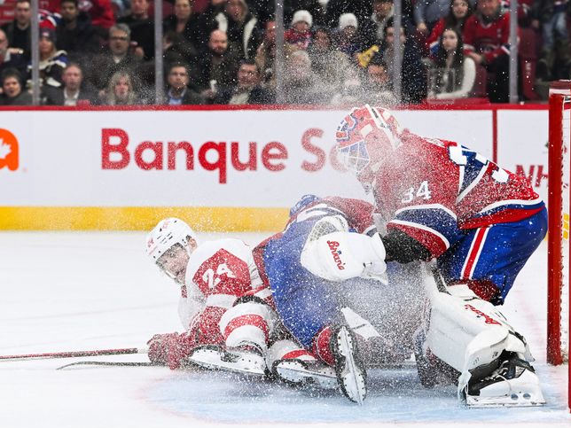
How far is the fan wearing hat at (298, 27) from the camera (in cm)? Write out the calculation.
Edges: (299, 9), (299, 49)
True span ≈ 25.8 cm
Span in pixels = 49 - 9 = 40 px
Focal length ≈ 2650 px
Depth = focal length × true span / span in pixels = 2650 × 25.8 / 40 = 1709.2 cm
